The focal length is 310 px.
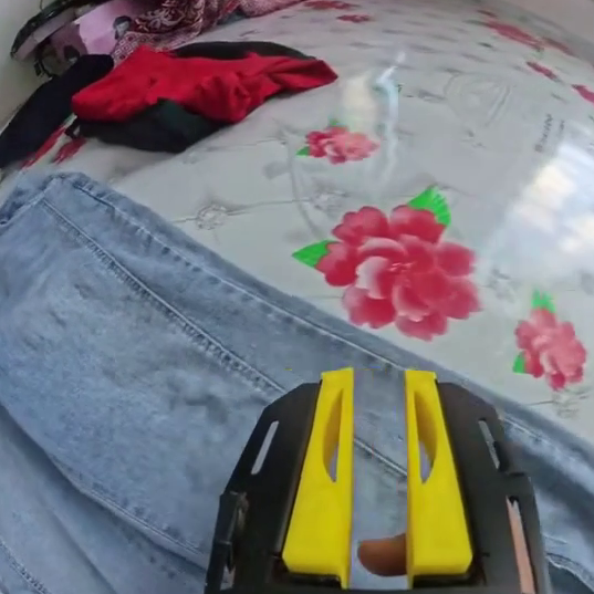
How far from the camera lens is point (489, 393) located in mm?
192

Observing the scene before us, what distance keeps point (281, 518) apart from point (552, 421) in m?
0.235

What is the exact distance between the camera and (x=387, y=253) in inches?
10.16

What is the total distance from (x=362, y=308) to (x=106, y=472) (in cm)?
24.5

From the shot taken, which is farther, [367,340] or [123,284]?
[123,284]

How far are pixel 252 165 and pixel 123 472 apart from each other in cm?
31.1

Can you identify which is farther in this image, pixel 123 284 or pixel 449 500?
pixel 123 284

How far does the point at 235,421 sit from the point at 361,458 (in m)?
0.093

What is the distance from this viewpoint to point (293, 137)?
1.144 ft

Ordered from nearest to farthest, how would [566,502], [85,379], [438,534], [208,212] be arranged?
[438,534]
[566,502]
[85,379]
[208,212]

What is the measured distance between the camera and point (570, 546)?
119 millimetres

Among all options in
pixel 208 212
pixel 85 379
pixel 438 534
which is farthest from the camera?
pixel 208 212

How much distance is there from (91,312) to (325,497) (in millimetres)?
301

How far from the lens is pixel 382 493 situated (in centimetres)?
17.2

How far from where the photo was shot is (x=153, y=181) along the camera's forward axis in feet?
1.144

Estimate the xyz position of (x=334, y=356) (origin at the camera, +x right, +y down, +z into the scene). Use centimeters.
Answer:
(2.7, 4.3, 22.2)

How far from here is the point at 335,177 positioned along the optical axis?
1.011ft

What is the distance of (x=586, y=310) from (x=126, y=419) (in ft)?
1.375

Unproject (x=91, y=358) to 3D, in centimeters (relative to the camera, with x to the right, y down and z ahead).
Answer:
(-18.9, 4.3, 25.5)

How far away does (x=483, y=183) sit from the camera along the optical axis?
0.291 m

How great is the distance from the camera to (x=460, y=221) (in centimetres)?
26.8

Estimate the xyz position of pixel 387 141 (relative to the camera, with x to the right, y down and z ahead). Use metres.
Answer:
(0.092, -0.181, 0.332)

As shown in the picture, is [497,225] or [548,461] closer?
[548,461]
